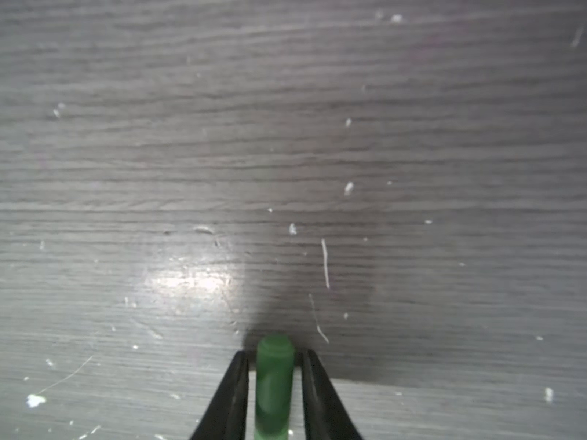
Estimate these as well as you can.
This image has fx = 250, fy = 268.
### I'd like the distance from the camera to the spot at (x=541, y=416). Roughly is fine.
~97 millimetres

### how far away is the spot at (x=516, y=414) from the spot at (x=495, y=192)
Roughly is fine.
~82 millimetres

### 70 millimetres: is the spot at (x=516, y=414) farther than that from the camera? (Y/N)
Y

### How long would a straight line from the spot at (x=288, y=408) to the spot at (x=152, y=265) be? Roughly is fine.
~70 millimetres

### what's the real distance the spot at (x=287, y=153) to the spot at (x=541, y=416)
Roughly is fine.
~129 millimetres

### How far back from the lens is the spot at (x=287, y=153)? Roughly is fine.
~75 millimetres

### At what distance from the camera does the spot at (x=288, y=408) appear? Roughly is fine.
~89 millimetres

